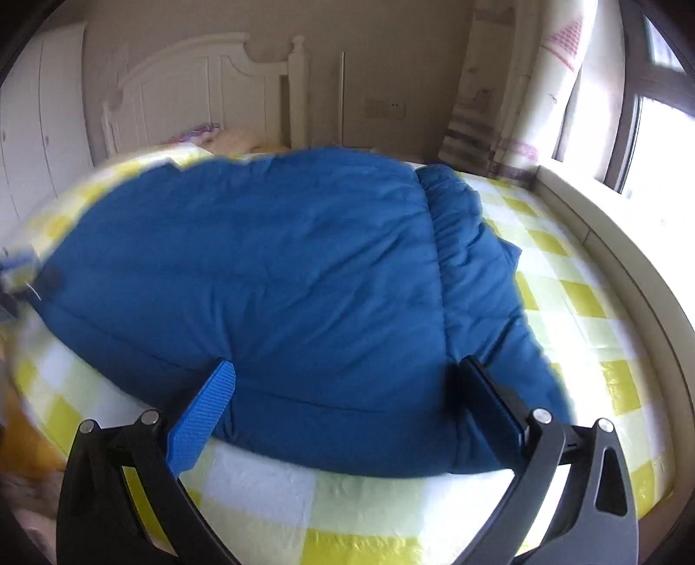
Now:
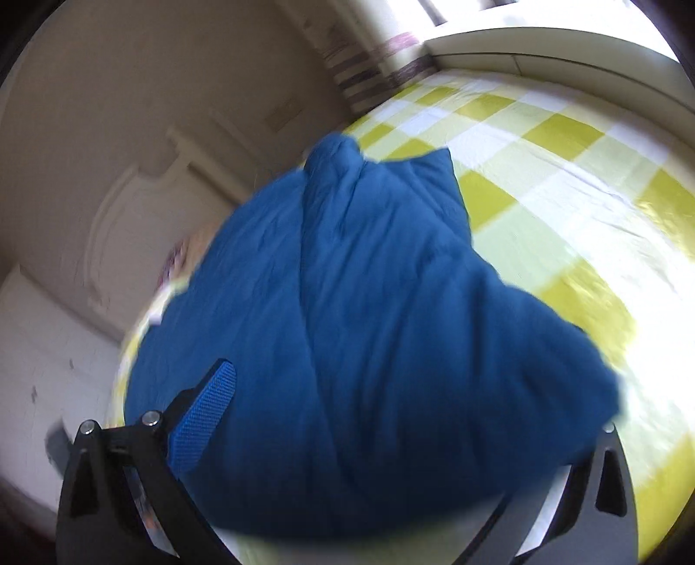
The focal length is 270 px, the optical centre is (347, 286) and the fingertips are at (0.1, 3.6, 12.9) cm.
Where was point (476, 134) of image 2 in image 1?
[534, 255]
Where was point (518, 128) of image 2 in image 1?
[560, 273]
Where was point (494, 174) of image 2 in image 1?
[533, 286]
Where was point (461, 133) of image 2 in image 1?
[526, 246]
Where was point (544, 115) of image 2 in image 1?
[580, 280]
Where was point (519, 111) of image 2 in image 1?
[567, 265]
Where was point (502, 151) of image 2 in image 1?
[545, 277]
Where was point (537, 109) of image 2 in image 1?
[578, 273]
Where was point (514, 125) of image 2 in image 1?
[559, 270]
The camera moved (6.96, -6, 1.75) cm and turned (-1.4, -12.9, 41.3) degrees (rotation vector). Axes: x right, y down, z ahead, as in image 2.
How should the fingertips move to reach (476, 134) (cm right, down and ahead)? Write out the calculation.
Same point in image 1: (534, 255)
Lens distortion: too large to triangulate
Estimated depth ≈ 18.2 cm
Right of the camera ≈ 11.0 cm
Down from the camera ≈ -12.8 cm
From the fingertips = (right, down, depth) - fingertips = (11.0, -12.8, 18.2) - (0.1, 3.6, 12.9) = (10.9, -16.4, 5.3) cm
Between the fingers? no
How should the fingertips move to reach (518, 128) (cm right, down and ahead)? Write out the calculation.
Same point in image 1: (560, 273)
Lens distortion: too large to triangulate
Estimated depth ≈ 15.3 cm
Right of the camera ≈ 13.5 cm
Down from the camera ≈ -12.5 cm
From the fingertips = (right, down, depth) - fingertips = (13.5, -12.5, 15.3) - (0.1, 3.6, 12.9) = (13.4, -16.1, 2.4) cm
Between the fingers? no
